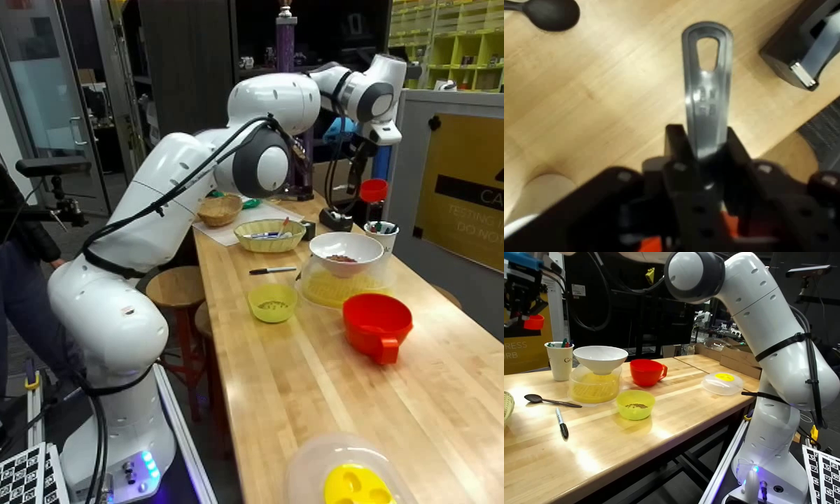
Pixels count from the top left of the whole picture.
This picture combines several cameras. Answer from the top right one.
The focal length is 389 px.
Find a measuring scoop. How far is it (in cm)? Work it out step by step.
Location: (708, 86)
Endpoints: (707, 21), (707, 158)
Size in pixels = 158 - 21 = 137 px
Actual size ≈ 5.2 cm
Distance = focal length × actual size / size in pixels = 389 × 5.2 / 137 = 14.8 cm
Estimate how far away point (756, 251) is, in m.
0.09
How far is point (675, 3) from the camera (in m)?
0.37
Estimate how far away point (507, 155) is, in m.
0.36
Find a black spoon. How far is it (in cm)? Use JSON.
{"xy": [553, 11], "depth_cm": 33.2}
